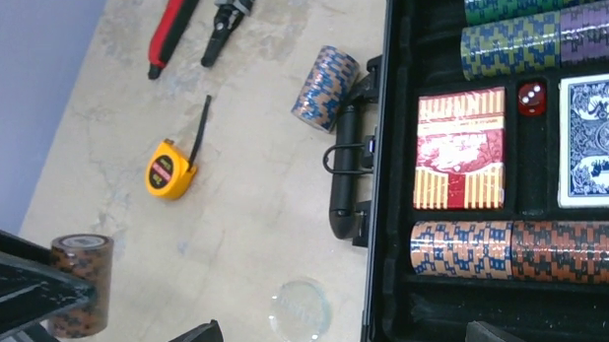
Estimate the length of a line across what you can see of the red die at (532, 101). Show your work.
Actual size ≈ 2.3 cm
Opposite edges: (532, 83), (532, 115)
Size in the image = 115 − 83 = 32 px
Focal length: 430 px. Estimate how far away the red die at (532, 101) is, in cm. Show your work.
Distance from the camera = focal length × actual size / size in the image = 430 × 2.3 / 32 = 30.9 cm
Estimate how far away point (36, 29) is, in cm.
60.1
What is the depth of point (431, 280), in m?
0.311
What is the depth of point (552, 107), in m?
0.301
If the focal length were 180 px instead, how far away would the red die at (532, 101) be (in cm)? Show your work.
Distance from the camera = focal length × actual size / size in the image = 180 × 2.3 / 32 = 12.9 cm
